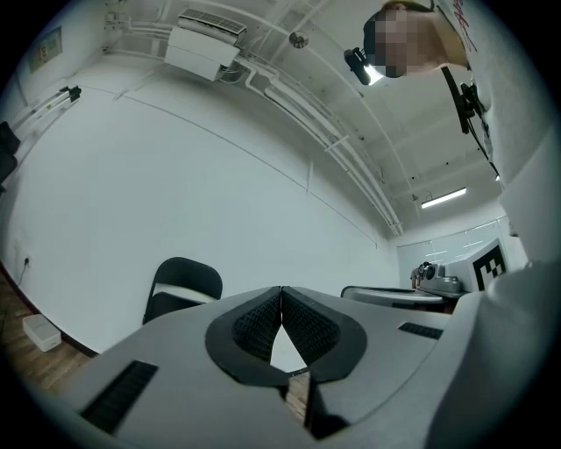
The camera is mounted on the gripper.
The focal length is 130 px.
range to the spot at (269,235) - 42.9 inches.
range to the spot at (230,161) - 40.6 inches.
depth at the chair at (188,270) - 27.2 inches.
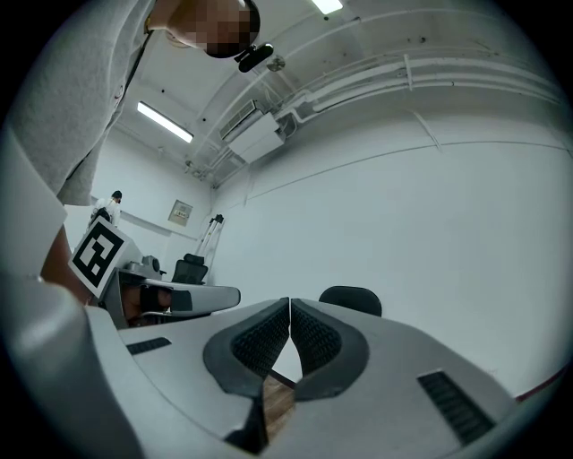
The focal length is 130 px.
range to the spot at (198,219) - 115.0 inches.
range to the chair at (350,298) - 30.4 inches.
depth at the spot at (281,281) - 45.2 inches.
